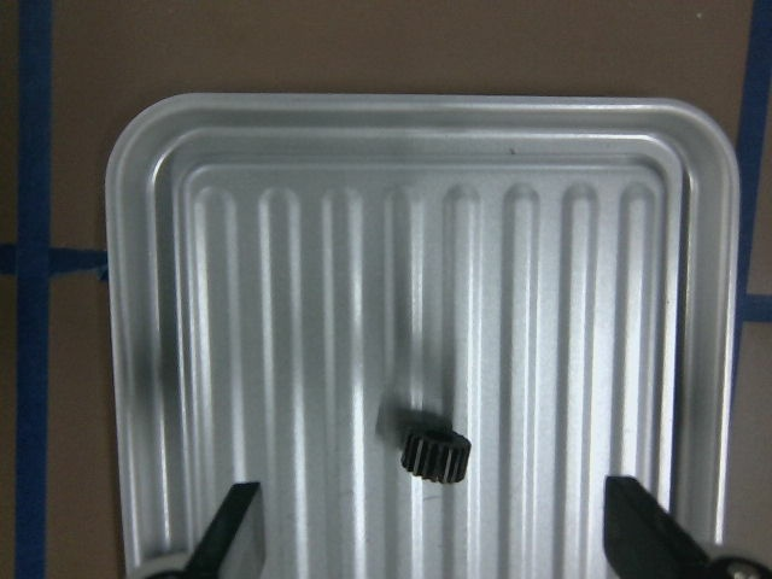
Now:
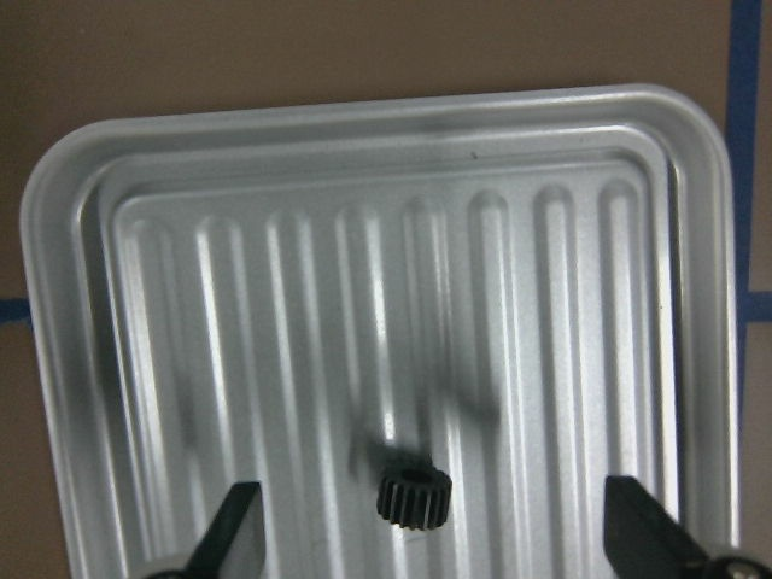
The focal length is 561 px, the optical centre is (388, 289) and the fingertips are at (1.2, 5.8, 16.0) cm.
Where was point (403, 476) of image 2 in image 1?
[427, 435]
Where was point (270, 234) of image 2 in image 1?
[325, 209]
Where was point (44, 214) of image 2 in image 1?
[124, 174]
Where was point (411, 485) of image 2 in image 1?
[435, 442]
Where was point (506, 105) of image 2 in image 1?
[543, 108]
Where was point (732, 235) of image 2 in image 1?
[737, 240]
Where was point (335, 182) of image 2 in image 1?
[387, 166]
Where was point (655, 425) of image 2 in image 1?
[655, 407]
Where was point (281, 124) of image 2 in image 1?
[343, 109]
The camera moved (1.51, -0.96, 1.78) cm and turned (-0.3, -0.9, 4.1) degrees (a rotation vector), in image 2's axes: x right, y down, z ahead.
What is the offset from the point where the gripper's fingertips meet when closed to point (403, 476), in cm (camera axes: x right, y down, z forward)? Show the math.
Same point in image 1: (427, 435)
Lens distortion: small
Corrected for the turn = (427, 435) rotated by (0.3, 0.9, -4.1) degrees = (446, 429)
Parallax in y = 429 - 476 = -47 px
Pixels from centre = 429 - 289 = 140 px
Depth = (focal length * move down - pixels from centre * move ahead) / parallax = (561 * (-0.96) - 140 * 1.78) / (-47) = (-538.56 - 249.2) / (-47) = -787.76 / (-47) = 16.8 cm
Right of the camera = (x - centre x) * depth / focal length = (403 - 388) * 16.8 / 561 = 0.4 cm
Down from the camera = (y - centre y) * depth / focal length = (476 - 289) * 16.8 / 561 = 5.6 cm
From the fingertips = (right, down, depth) - fingertips = (0.4, 5.6, 16.8) - (1.2, 5.8, 16.0) = (-0.8, -0.2, 0.8) cm
Between the fingers? maybe
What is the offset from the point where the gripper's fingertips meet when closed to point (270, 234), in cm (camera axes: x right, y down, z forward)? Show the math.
Same point in image 1: (325, 209)
Lens distortion: small
Corrected for the turn = (325, 209) rotated by (0.3, 0.9, -4.1) degrees = (328, 211)
Parallax in x = 328 - 270 = 58 px
Pixels from centre = 328 - 388 = -60 px
Depth = (focal length * move right - pixels from centre * move ahead) / parallax = (561 * 1.51 - (-60) * 1.78) / 58 = (847.11 - (-106.8)) / 58 = 953.91 / 58 = 16.4 cm
Right of the camera = (x - centre x) * depth / focal length = (270 - 388) * 16.4 / 561 = -3.4 cm
Down from the camera = (y - centre y) * depth / focal length = (234 - 289) * 16.4 / 561 = -1.6 cm
From the fingertips = (right, down, depth) - fingertips = (-3.4, -1.6, 16.4) - (1.2, 5.8, 16.0) = (-4.6, -7.4, 0.4) cm
Between the fingers? no
